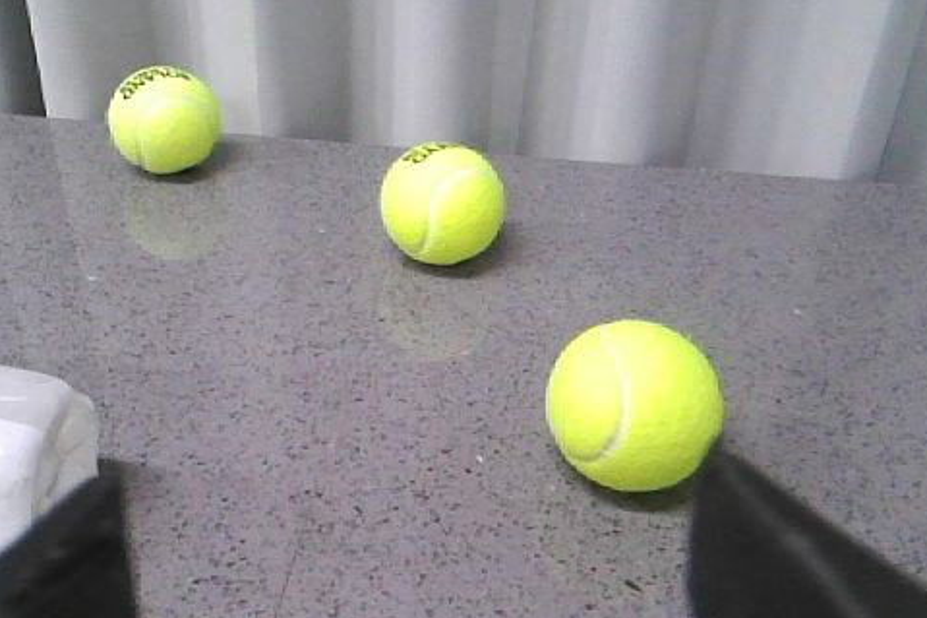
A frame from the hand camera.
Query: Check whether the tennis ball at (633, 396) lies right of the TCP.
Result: yes
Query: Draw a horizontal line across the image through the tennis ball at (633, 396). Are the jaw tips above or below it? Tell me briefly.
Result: In the image, the jaw tips are below the tennis ball at (633, 396).
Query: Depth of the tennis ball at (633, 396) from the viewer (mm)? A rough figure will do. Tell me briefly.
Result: The camera is 354mm from the tennis ball at (633, 396).
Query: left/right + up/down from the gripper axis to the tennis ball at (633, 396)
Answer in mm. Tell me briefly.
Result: It's 85mm right and 96mm down in the gripper's frame.
